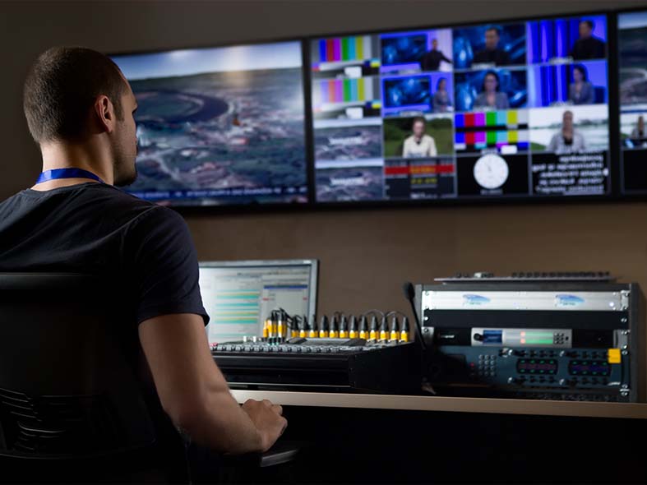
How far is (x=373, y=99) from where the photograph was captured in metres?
3.20

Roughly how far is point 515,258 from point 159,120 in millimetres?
1569

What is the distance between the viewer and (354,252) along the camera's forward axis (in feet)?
10.8

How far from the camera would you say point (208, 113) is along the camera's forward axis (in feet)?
11.2

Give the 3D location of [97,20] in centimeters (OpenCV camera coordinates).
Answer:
(-100, -98, 364)

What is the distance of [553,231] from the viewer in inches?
121

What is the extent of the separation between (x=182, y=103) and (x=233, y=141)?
290 millimetres

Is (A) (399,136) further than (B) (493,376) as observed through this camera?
Yes

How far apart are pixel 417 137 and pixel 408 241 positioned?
405 millimetres

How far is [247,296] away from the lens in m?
2.65

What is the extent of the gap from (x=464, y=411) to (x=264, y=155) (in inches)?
71.4

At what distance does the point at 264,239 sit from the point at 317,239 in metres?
0.23

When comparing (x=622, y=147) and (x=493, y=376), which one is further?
(x=622, y=147)

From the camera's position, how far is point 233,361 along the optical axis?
2061 mm

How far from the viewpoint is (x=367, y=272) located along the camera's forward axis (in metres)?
3.28

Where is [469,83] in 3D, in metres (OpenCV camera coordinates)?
(0.55, -0.60, 3.09)

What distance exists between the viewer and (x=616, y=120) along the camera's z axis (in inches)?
116

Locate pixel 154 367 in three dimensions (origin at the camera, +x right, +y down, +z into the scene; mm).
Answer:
(-244, 180, 1194)

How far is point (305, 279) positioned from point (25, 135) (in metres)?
1.75

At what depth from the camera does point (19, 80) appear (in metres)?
3.70

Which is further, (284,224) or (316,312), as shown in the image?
(284,224)
